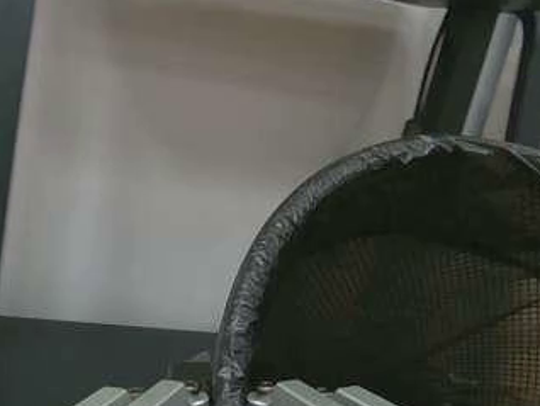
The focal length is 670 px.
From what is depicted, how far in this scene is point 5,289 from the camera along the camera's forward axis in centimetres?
84.4

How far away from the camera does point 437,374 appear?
28.5 centimetres

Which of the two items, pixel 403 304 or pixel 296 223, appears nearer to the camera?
pixel 296 223

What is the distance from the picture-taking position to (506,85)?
91.2 cm

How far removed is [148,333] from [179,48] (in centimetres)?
37.0

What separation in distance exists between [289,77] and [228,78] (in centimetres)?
8.2

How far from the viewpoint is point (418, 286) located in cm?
27.8

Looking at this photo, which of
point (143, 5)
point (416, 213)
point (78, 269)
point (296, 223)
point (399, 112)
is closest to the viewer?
point (296, 223)

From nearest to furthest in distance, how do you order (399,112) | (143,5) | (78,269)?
(143,5)
(78,269)
(399,112)

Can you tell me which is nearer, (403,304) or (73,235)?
(403,304)

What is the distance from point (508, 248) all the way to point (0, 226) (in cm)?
40.1

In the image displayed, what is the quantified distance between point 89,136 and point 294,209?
662 millimetres

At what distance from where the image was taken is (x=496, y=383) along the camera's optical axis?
0.283m

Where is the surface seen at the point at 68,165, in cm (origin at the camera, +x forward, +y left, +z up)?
(82.7, 25.6, 4.7)

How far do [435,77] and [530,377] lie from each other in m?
0.614

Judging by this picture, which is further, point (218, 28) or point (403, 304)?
point (218, 28)

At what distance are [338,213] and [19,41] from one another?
14.57 inches

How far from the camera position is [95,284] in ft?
2.896

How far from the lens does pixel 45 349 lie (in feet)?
2.500

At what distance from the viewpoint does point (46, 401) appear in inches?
26.21

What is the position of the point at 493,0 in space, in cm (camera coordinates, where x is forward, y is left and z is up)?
(70.0, -21.9, 20.0)

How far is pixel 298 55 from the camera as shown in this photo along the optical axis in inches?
34.55

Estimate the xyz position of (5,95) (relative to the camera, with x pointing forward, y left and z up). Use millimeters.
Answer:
(516, 211, 86)
